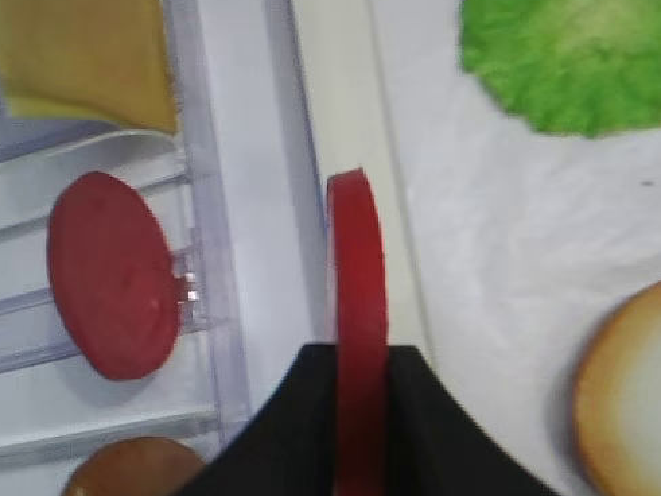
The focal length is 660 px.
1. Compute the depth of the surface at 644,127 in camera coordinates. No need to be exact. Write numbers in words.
ten inches
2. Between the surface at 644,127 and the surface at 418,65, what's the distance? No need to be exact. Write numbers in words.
four inches
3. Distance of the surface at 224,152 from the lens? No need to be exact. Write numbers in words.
thirteen inches
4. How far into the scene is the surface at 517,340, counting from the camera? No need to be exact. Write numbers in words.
ten inches
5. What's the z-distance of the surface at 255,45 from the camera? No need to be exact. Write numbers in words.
thirteen inches
